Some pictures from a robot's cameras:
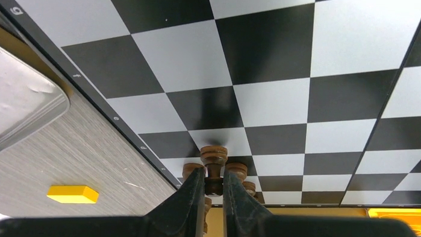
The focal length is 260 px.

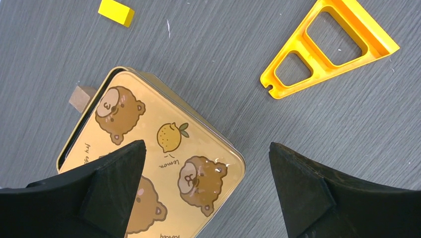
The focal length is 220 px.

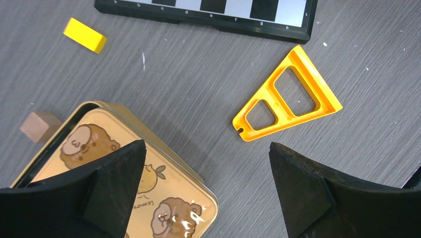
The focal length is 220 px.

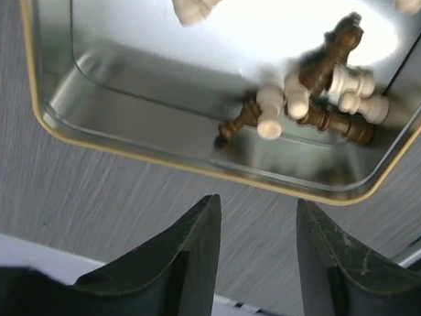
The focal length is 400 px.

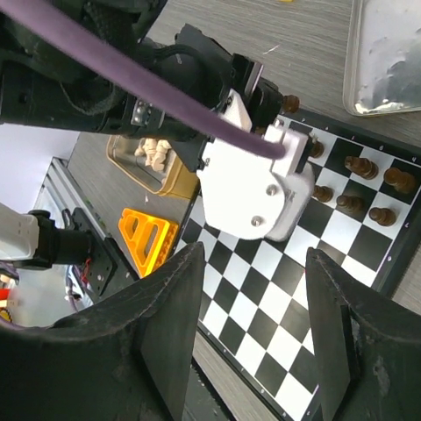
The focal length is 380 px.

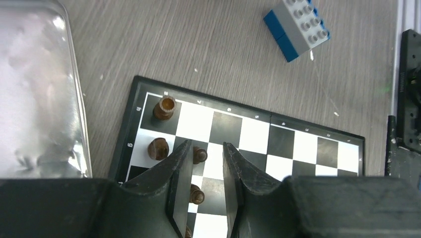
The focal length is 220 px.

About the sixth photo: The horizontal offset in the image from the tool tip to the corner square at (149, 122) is 5.0 cm left.
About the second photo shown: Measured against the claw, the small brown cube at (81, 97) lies left.
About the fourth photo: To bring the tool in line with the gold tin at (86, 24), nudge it left.
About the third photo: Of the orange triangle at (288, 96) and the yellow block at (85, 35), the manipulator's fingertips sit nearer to the orange triangle.
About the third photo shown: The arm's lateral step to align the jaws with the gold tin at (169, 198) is 4.2 cm left.
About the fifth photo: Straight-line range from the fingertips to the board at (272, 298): 25.0 cm.
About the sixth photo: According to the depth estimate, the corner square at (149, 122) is 18.8 cm from the camera.
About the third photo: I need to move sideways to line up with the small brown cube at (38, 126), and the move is 22.0 cm left.
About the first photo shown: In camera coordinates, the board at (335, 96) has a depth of 11.2 cm.
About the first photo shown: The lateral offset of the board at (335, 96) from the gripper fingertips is 5.4 cm right.
